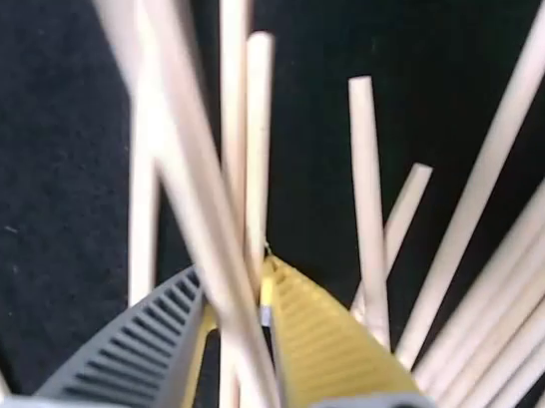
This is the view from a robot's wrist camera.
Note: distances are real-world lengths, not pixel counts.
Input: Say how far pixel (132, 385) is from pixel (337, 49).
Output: 9.2 centimeters
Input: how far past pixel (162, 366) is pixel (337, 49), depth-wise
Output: 2.7 centimeters
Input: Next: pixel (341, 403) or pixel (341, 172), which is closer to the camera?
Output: pixel (341, 403)
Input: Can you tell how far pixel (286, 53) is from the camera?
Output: 11.8 centimeters
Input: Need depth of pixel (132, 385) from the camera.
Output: 8.5 centimeters
